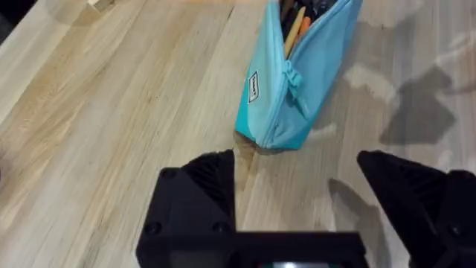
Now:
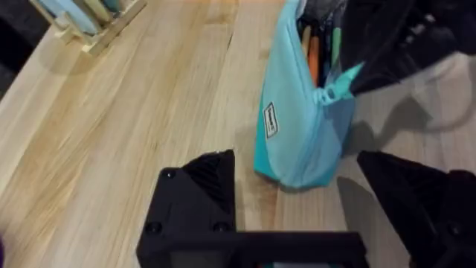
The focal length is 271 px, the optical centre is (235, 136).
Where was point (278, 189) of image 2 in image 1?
[255, 148]
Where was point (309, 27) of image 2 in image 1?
[304, 7]
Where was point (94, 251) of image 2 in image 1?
[83, 183]
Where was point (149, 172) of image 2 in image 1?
[141, 121]
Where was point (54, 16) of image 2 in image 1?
out of view
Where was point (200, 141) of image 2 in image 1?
[191, 99]
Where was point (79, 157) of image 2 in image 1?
[77, 100]
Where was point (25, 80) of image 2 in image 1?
[30, 23]
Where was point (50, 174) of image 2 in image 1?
[48, 112]
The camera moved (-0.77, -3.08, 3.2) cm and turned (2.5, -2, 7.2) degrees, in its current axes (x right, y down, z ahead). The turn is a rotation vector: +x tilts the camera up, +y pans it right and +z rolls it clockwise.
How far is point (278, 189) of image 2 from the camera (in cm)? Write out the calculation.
Match in image 1: (255, 148)
Lens distortion: small
Without the rotation = (255, 148) rotated by (-2.5, 2, -7.2) degrees = (267, 157)
Parallax in y = 157 - 189 = -32 px
Pixels from centre = 157 - 136 = 21 px
Depth = (focal length * move down - pixels from centre * move ahead) / parallax = (271 * (-3.08) - 21 * 3.2) / (-32) = (-834.68 - 67.2) / (-32) = -901.88 / (-32) = 28.2 cm
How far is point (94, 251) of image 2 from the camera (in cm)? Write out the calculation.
Match in image 1: (83, 183)
Lens distortion: small
Without the rotation = (83, 183) rotated by (-2.5, 2, -7.2) degrees = (101, 212)
Parallax in y = 212 - 251 = -39 px
Pixels from centre = 212 - 136 = 76 px
Depth = (focal length * move down - pixels from centre * move ahead) / parallax = (271 * (-3.08) - 76 * 3.2) / (-39) = (-834.68 - 243.2) / (-39) = -1077.88 / (-39) = 27.6 cm
